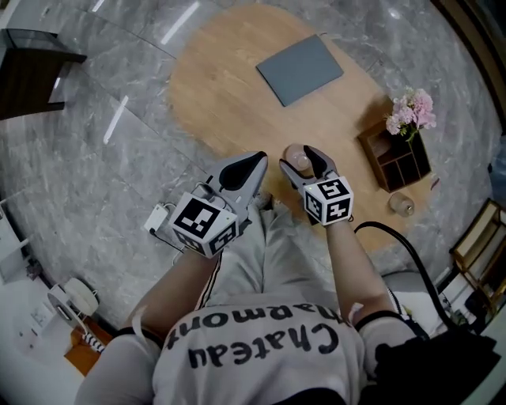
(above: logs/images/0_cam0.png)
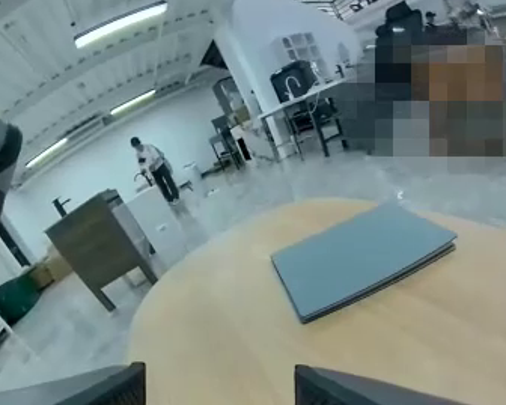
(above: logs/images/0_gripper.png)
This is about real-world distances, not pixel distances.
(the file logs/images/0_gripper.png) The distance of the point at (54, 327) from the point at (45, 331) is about 0.6 feet.
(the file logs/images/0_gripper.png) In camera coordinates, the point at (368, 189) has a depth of 5.3 feet.
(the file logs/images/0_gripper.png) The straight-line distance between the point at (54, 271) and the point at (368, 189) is 15.5 feet.
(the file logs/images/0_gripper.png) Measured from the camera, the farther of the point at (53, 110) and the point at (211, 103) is the point at (211, 103).
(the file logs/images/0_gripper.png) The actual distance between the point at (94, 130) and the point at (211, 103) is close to 9.1 feet.
